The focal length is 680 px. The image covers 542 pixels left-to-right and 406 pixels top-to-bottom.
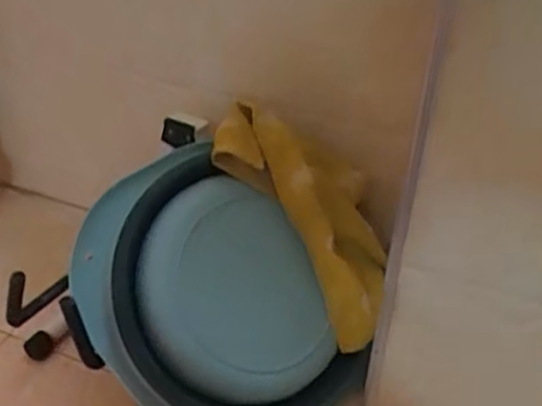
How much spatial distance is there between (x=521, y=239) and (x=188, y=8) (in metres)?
0.45

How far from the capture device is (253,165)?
31.28 inches

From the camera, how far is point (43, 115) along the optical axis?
1064mm

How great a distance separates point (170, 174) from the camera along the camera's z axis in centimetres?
80.6

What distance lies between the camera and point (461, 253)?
0.63 metres

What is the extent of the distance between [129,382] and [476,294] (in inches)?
15.33

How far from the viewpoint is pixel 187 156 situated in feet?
2.70

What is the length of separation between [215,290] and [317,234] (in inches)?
5.38

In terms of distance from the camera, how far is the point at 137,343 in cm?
76.1

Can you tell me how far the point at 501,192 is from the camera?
56.5 cm

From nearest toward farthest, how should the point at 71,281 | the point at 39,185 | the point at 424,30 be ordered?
1. the point at 424,30
2. the point at 71,281
3. the point at 39,185

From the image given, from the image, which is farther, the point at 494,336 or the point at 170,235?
the point at 170,235

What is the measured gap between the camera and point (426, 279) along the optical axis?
2.200 feet

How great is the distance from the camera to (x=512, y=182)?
0.56m

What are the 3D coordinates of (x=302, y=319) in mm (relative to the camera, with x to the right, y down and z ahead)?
(37, 138, 800)

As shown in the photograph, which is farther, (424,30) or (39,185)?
(39,185)

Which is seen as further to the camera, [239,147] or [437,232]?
[239,147]

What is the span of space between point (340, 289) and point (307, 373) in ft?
0.35

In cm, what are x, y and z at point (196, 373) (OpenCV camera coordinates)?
(-8.4, 19.3, 76.4)

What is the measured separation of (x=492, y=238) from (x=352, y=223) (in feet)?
0.81

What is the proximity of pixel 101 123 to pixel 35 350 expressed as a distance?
1.130ft

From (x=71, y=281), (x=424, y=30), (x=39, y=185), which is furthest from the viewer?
(x=39, y=185)

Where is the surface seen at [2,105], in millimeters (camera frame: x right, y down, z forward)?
(-431, -156, 1077)
